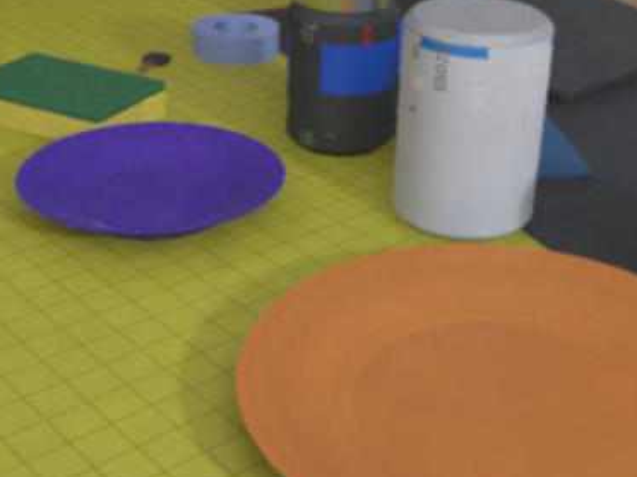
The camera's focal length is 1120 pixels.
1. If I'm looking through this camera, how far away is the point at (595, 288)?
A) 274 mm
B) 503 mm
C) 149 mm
B)
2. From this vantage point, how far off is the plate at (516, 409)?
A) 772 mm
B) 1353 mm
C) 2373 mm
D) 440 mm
D)
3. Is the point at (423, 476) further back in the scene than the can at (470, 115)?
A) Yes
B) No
B)
